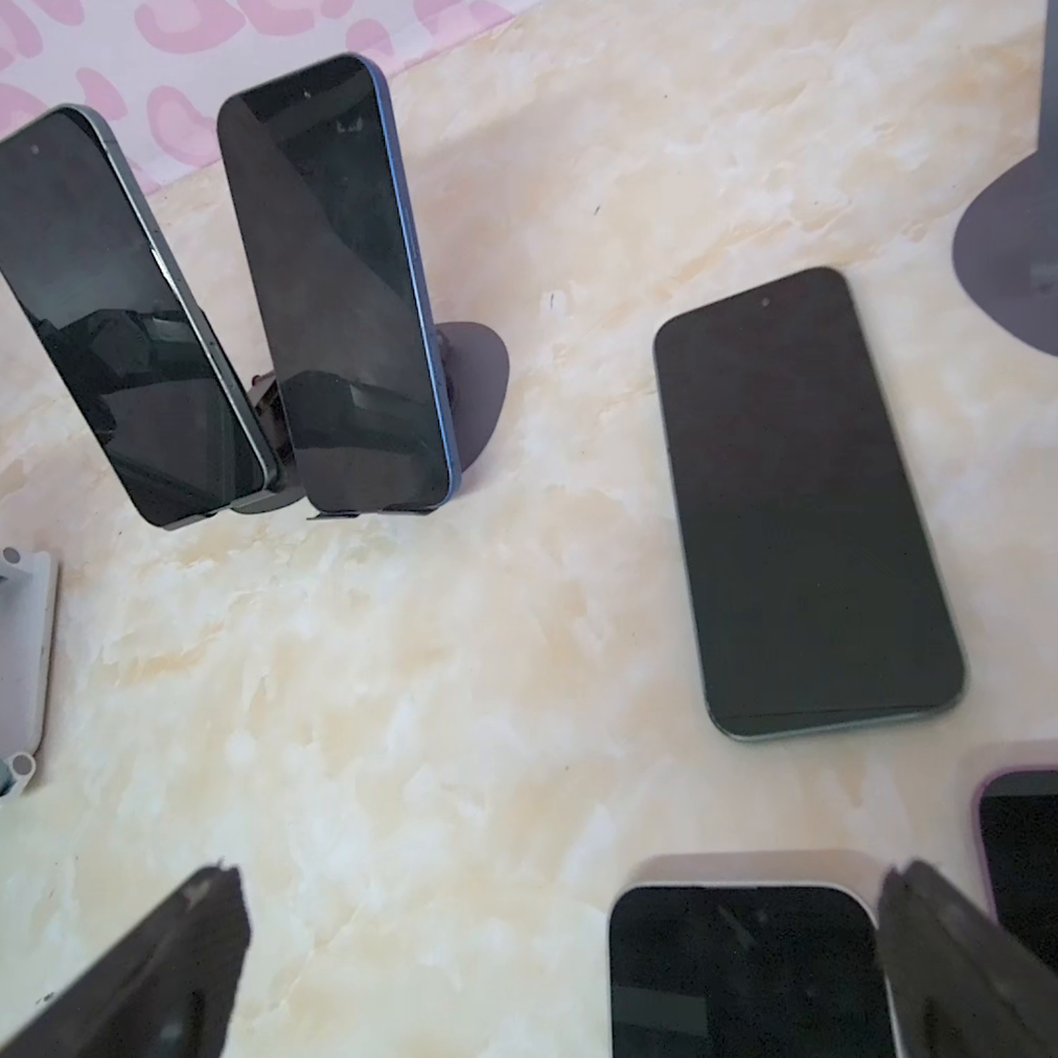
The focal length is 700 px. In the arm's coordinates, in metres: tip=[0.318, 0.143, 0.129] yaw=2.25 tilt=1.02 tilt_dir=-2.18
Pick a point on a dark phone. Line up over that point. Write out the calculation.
Dark phone: pixel (823, 618)
Where the gripper would land: (728, 906)
Gap right in the image ≈ 0.036 m
Gap up in the image ≈ 0.069 m
Image right, in the arm's axes = (cos(yaw), sin(yaw)) = (cos(2.25), sin(2.25)) = (-0.628, 0.778)
Image up, in the arm's axes = (-sin(yaw), cos(yaw)) = (-0.778, -0.628)
Move = gap right × image right + gap up × image up = 0.036 × (-0.628, 0.778) + 0.069 × (-0.778, -0.628) = (-0.076, -0.015) m
Goal = tip + move = (0.318, 0.143) + (-0.076, -0.015) = (0.242, 0.128) m
Length of the move = √((-0.076)² + (-0.015)²) = 0.077 m
Lined up to begin with (within 0.02 m)? 0.077 ≥ 0.02, so no
